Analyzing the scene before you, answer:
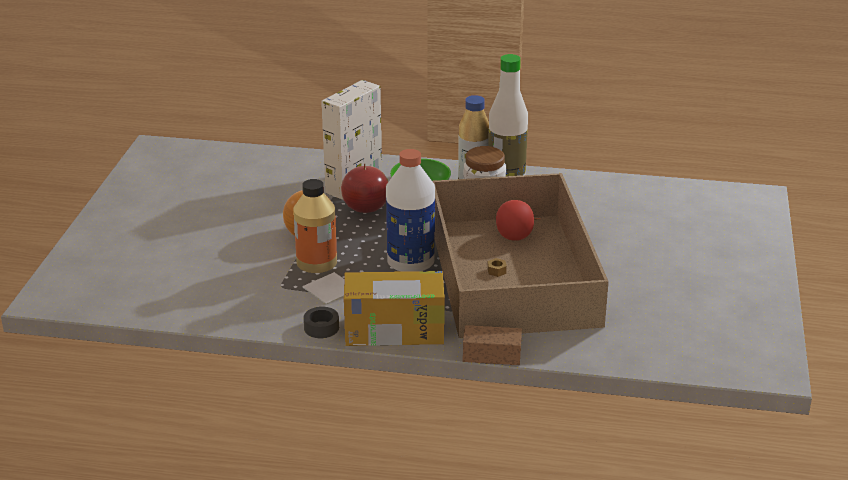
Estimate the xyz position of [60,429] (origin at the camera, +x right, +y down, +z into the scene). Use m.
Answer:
(-0.826, 0.430, 3.072)

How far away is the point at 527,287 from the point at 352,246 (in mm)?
337

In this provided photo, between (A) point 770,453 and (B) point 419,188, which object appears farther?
(A) point 770,453

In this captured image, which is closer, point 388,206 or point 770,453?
point 388,206

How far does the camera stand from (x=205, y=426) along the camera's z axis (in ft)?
10.109

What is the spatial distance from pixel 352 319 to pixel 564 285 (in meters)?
0.284

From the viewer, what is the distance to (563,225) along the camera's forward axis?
6.699ft

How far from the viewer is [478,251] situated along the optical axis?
1995 millimetres

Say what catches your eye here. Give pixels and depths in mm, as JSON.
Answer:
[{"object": "box", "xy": [394, 308], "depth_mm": 1770}, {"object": "tile", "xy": [327, 288], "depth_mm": 1913}]

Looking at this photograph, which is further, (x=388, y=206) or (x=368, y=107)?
(x=368, y=107)

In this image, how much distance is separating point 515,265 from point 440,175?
27.8cm

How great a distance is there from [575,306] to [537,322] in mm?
55

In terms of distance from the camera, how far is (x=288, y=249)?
6.583 feet

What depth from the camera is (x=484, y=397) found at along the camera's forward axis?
3.171 meters

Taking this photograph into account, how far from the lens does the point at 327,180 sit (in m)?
2.133

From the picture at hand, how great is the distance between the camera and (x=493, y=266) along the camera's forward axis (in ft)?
6.348

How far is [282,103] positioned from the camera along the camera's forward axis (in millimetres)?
4506

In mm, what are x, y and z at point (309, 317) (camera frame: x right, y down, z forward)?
(-155, 105, 1828)
